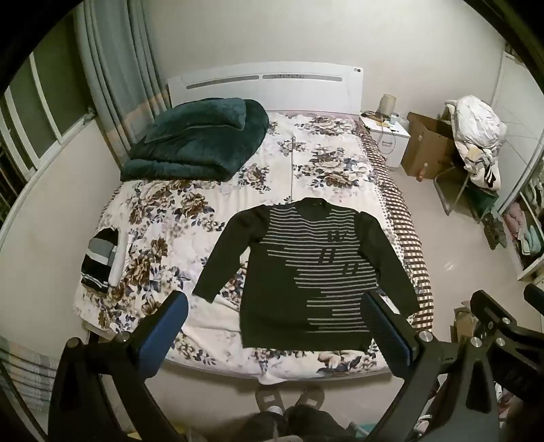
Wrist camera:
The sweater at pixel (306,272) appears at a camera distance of 73.2 centimeters.
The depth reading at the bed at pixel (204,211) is 93.2 centimeters.
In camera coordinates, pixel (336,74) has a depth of 137.2 centimeters.
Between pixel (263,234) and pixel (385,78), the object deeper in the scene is pixel (385,78).
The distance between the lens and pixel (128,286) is 69.7 centimeters.
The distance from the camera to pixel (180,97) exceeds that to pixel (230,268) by 82.2 centimeters.
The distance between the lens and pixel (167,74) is 139.6 centimeters.
